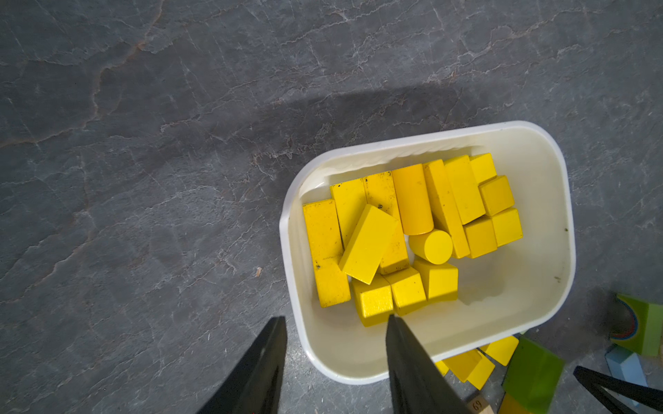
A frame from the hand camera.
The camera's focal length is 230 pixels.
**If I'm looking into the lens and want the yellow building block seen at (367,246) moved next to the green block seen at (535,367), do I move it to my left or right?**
left

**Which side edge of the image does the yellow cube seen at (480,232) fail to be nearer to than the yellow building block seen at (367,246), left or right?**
left

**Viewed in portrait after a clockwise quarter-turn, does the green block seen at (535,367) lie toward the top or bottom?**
bottom

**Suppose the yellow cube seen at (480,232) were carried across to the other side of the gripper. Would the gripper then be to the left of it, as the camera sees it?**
no

